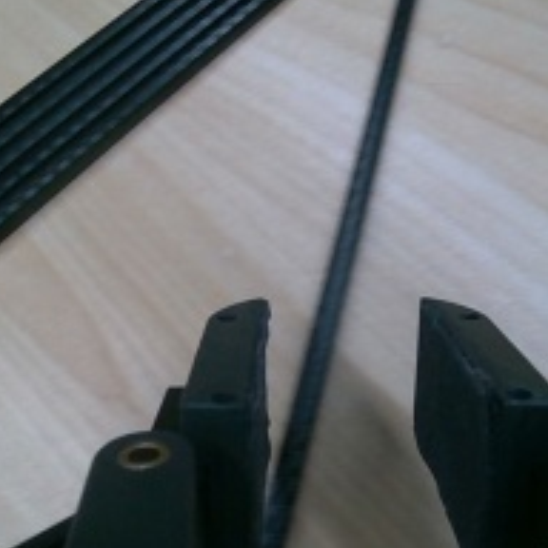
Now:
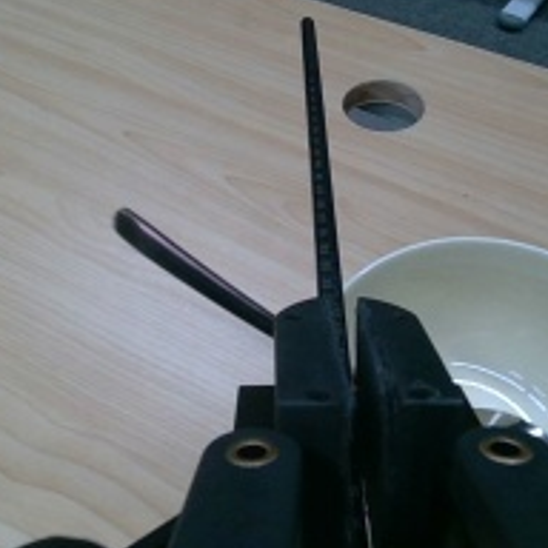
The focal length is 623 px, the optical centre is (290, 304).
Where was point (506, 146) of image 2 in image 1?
out of view
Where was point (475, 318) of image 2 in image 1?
out of view
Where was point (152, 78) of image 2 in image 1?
out of view
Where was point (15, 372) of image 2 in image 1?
out of view
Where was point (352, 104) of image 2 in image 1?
out of view
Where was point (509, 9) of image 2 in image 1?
out of view
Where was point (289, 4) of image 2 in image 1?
out of view
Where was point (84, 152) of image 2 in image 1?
out of view
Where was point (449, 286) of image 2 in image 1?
out of view
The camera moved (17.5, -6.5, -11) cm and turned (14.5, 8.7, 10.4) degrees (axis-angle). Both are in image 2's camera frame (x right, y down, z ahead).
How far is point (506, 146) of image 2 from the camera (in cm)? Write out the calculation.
Match in image 1: out of view, so can't triangulate
Depth ~ 35.6 cm
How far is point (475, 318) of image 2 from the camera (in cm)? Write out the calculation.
Match in image 1: out of view, so can't triangulate
Depth ~ 24.6 cm
